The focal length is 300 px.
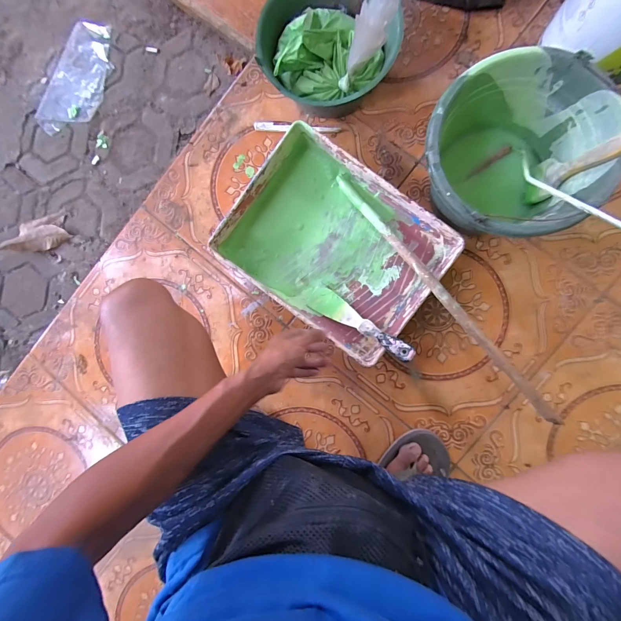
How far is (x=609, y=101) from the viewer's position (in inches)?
15.70

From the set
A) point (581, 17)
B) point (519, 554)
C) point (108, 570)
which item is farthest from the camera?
point (108, 570)

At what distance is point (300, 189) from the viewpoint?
22.97 inches

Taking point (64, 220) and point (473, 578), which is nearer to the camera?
point (473, 578)

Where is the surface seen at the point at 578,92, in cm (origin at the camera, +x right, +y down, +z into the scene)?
(37.1, -30.3, 42.1)

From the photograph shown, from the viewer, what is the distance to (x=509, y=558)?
0.30 meters

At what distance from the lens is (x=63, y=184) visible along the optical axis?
2.319 feet

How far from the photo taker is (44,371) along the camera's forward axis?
660mm

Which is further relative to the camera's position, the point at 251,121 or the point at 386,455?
the point at 251,121

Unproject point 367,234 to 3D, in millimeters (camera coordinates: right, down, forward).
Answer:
(105, -140, 558)

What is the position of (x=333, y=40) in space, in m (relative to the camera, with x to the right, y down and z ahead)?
(0.038, -0.447, 0.501)

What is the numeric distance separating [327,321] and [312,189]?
10.02 inches

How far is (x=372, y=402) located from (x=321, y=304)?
21.3 cm

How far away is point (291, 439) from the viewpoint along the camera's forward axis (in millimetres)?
479

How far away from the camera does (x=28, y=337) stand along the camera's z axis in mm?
690

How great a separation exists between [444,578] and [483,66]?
0.62m

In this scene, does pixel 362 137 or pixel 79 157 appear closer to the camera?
pixel 362 137

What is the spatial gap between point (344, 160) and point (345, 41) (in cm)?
18.4

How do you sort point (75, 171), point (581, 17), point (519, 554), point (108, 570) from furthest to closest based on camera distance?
point (75, 171) → point (108, 570) → point (581, 17) → point (519, 554)

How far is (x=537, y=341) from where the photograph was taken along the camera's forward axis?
0.55 meters

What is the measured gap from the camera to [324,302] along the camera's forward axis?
55.5cm

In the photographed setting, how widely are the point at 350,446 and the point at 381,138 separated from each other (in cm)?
59.6

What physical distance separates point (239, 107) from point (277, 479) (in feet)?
2.24
